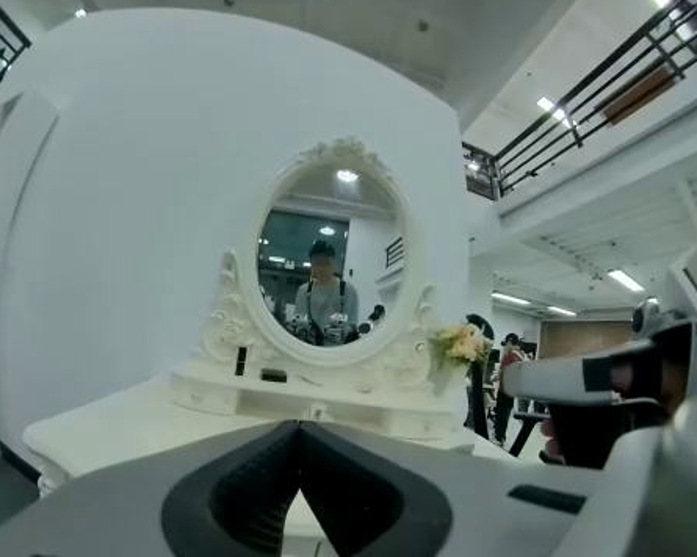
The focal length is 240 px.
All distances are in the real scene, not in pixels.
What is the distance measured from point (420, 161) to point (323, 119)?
361 mm

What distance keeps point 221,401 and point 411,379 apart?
20.47 inches

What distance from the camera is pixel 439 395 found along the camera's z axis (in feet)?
2.17

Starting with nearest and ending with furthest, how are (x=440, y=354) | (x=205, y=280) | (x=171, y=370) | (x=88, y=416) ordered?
(x=88, y=416) → (x=171, y=370) → (x=205, y=280) → (x=440, y=354)

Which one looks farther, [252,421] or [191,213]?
[191,213]

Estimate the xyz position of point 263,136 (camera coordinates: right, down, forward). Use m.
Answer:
(-0.255, -0.472, 0.691)

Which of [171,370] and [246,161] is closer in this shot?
[171,370]

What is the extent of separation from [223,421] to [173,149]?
86.6cm

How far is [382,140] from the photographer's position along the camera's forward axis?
78.8 centimetres

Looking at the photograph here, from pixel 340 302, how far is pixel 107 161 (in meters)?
1.02

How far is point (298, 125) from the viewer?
2.372 ft

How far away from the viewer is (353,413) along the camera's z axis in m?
0.58

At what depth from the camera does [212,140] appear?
657 millimetres

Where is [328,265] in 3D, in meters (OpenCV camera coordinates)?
(-0.059, -0.040, 0.701)

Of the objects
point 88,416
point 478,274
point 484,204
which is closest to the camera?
point 88,416

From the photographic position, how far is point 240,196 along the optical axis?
0.64m

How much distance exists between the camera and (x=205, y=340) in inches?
21.72

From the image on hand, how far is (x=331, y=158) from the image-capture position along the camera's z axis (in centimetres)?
71.4

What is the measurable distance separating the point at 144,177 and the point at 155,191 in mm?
87

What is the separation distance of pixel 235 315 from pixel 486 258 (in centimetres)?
433.1

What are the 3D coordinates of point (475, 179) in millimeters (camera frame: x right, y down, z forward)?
(1762, -1369, 3117)

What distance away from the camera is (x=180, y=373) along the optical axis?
42.5 centimetres
